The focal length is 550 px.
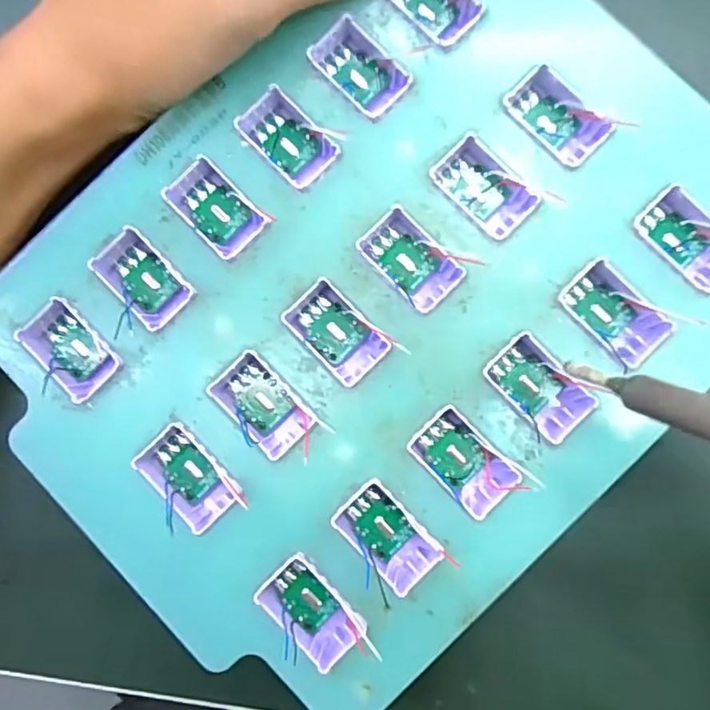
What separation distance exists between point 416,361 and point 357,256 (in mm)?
38

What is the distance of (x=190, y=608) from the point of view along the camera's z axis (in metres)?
0.17

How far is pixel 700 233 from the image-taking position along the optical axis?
175 mm

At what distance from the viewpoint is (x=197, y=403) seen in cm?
17.0

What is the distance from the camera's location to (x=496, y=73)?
17.4 centimetres

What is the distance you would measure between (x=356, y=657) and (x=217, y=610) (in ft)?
0.15

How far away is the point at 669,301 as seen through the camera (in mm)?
166

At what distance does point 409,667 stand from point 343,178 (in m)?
0.15

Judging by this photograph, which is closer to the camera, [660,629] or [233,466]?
[233,466]

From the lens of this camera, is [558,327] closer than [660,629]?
Yes

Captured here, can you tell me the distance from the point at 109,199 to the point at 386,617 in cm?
15.6

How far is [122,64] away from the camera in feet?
0.53

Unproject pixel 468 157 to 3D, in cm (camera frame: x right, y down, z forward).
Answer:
(3.7, -6.5, 18.1)

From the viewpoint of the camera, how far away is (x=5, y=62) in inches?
6.28

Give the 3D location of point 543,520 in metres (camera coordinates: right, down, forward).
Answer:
(0.056, 0.049, 0.165)

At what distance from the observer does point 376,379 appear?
0.17 meters

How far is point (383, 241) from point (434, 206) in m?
0.02

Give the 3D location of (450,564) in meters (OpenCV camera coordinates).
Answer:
(0.029, 0.063, 0.165)

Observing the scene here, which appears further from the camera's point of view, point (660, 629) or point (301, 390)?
point (660, 629)

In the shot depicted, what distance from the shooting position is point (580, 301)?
17.6cm

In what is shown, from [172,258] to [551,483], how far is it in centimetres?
13.6
